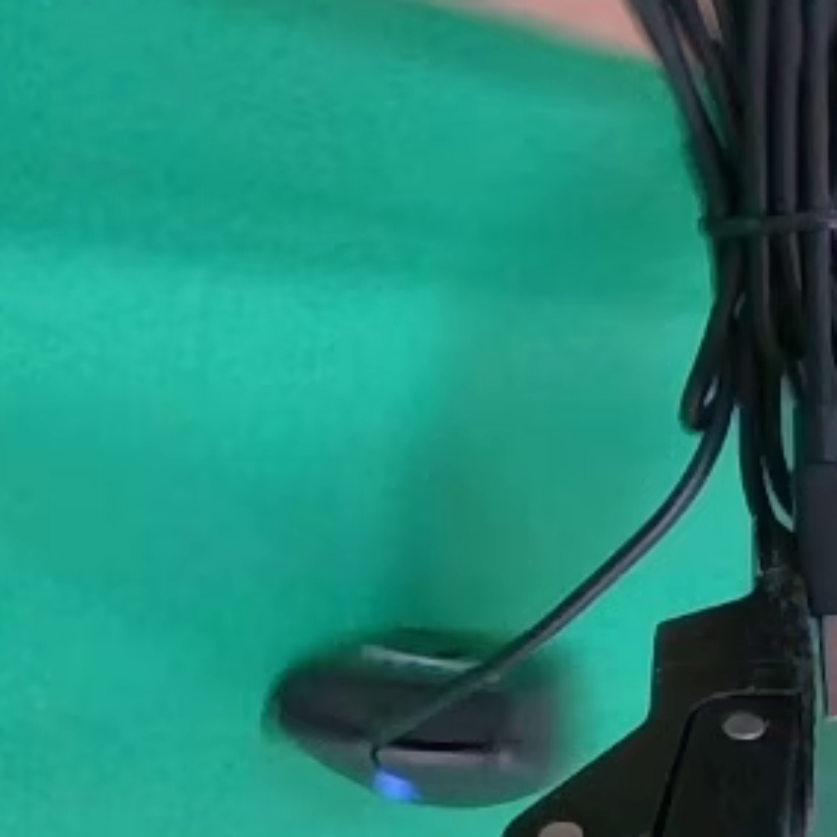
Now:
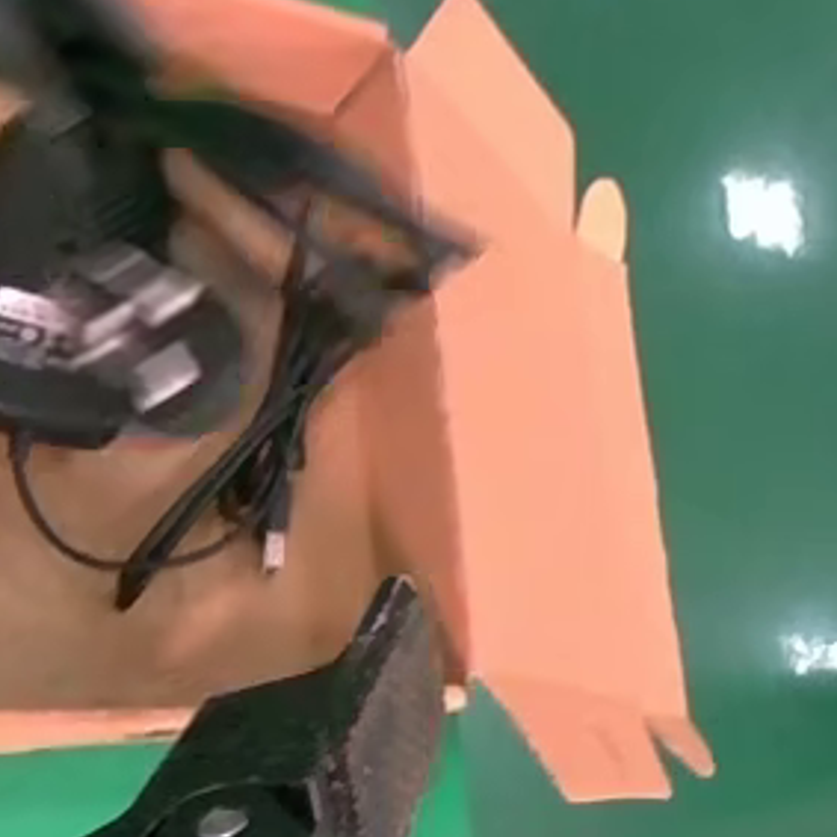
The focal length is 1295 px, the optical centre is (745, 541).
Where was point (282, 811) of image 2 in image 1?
on the gripper
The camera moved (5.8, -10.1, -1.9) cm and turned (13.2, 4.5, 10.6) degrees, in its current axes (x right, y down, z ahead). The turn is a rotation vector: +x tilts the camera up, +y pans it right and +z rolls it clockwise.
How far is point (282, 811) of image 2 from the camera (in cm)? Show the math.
Match in image 1: it moves with the camera, so can't triangulate
Depth ≈ 10.4 cm
